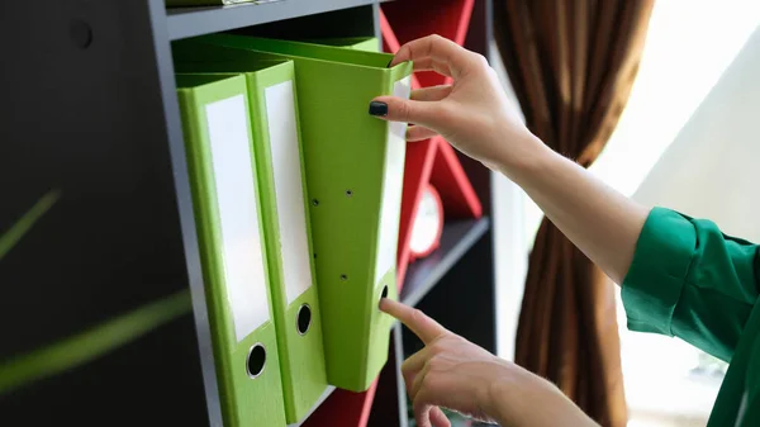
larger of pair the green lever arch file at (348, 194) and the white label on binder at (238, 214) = the green lever arch file
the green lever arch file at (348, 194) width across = 8 cm
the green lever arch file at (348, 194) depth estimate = 97 cm
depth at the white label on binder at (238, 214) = 87 cm
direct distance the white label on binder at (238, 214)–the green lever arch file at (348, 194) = 14 cm
